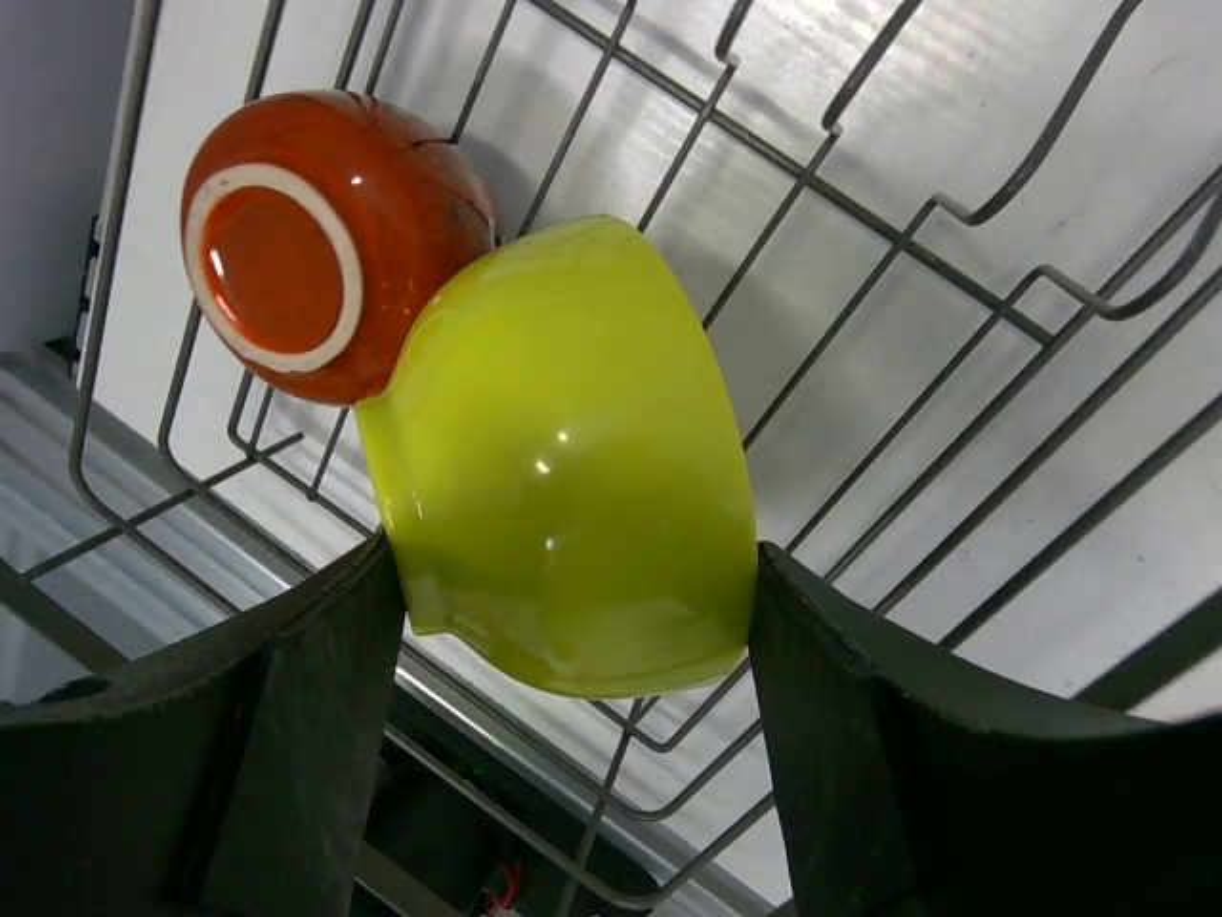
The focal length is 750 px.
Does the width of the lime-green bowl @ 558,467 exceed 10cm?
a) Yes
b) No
b
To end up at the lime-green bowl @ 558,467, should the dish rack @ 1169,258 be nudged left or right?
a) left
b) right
a
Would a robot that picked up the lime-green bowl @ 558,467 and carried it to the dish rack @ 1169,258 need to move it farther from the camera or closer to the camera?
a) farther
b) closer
a
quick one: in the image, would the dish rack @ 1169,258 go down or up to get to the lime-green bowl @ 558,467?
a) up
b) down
b
